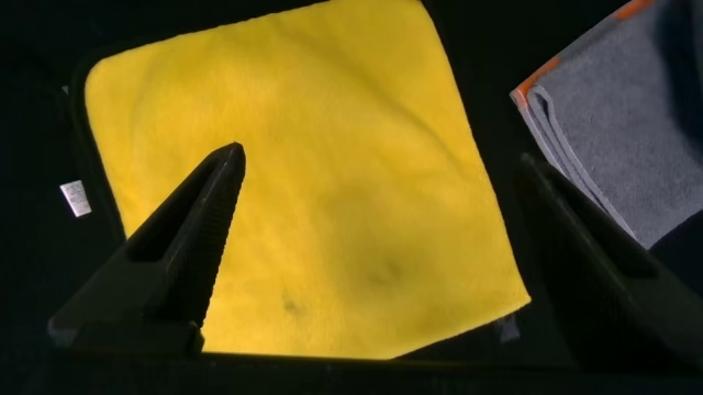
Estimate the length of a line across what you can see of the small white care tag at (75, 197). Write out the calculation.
Physical span ≈ 2.3 cm
Endpoints: (70, 183), (82, 214)
Apparent span = √((82 - 70)² + (214 - 183)²) = 33 px
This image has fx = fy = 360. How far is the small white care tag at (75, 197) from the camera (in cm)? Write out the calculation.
Depth = focal length × physical span / apparent span = 360 × 2.3 / 33 = 25.1 cm
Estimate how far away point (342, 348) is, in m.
0.26
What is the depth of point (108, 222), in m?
0.25
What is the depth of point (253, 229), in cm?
25.7
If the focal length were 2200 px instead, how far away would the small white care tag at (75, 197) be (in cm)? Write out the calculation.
Depth = focal length × physical span / apparent span = 2200 × 2.3 / 33 = 153.3 cm
